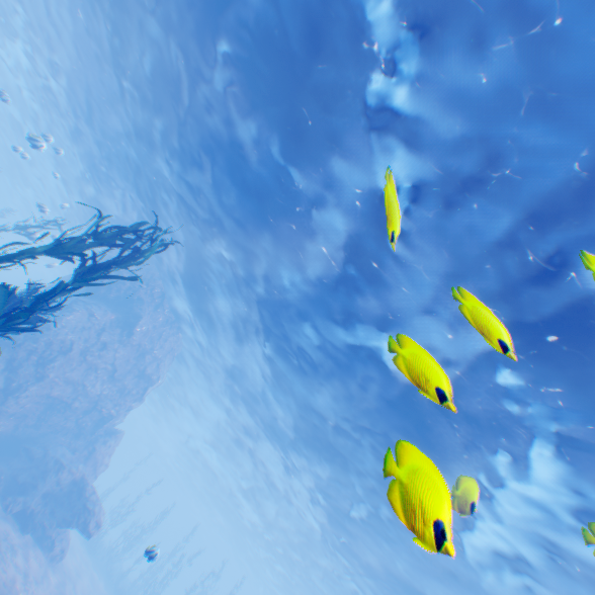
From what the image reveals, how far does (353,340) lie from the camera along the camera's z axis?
12890 millimetres

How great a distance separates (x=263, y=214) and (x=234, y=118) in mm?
3562

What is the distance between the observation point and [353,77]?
8.60 metres

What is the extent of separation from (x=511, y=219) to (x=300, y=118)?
667cm

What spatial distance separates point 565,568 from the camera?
429 inches

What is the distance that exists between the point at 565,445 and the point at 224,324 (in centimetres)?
1628

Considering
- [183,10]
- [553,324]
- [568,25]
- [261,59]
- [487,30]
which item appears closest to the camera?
[568,25]

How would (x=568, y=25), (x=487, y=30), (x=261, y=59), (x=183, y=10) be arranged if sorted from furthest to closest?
1. (x=183, y=10)
2. (x=261, y=59)
3. (x=487, y=30)
4. (x=568, y=25)

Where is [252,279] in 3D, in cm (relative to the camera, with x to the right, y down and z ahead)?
(-222, -86, 1575)

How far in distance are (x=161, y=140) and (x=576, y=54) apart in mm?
15607

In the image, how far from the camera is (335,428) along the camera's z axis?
1657cm

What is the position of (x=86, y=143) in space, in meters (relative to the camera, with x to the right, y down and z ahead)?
(-14.50, -10.58, 21.95)

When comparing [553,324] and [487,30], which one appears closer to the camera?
[487,30]

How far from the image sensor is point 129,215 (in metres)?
22.4

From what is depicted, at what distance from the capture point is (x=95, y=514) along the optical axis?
16570mm

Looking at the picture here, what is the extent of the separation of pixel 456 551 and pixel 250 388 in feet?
44.0

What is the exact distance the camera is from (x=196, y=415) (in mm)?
33211

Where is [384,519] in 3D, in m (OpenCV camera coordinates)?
(4.59, 11.85, 17.28)

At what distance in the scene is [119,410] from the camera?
2149cm

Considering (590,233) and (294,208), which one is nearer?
(590,233)

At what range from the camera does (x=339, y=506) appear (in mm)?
20167

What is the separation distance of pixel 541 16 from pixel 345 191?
5.42 m

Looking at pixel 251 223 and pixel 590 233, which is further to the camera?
pixel 251 223
